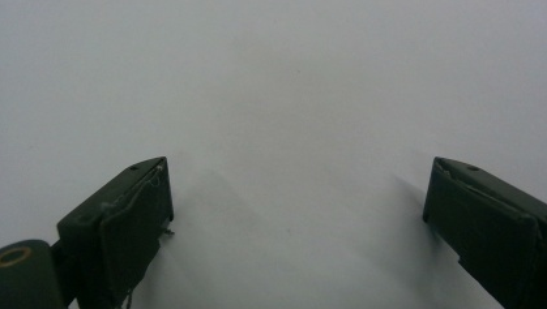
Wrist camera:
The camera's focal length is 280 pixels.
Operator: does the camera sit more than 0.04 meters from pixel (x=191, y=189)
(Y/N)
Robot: Y.
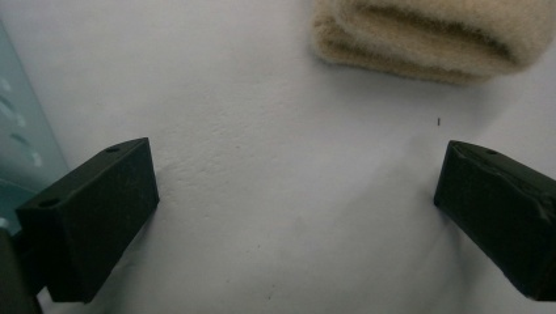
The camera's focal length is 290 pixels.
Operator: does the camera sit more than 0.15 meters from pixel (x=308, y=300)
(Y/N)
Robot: N.
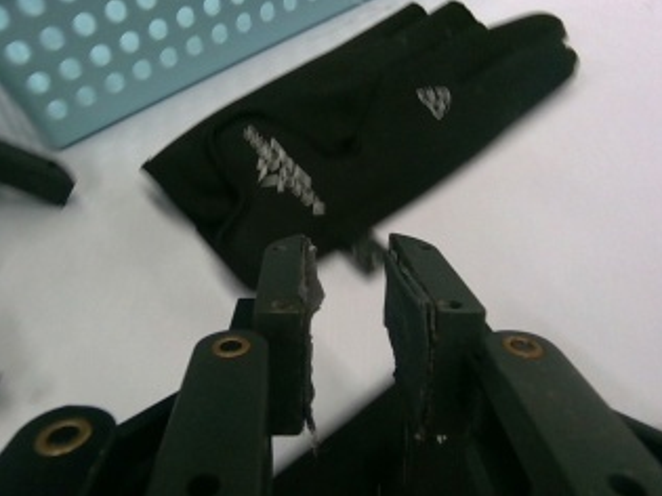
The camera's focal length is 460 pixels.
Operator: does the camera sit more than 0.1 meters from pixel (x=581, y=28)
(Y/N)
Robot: Y.
